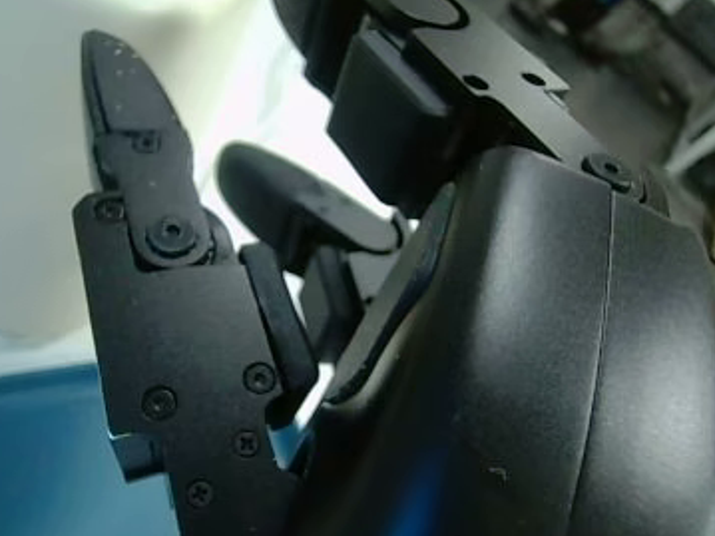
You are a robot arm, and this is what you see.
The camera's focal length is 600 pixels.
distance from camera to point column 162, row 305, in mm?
78
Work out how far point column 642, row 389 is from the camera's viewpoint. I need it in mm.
65
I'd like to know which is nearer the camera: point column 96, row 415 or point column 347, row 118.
point column 347, row 118
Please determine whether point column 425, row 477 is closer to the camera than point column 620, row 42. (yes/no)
yes
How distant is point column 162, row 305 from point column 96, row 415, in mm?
180
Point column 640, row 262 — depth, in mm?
75
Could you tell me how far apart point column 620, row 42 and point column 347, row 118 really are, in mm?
4385
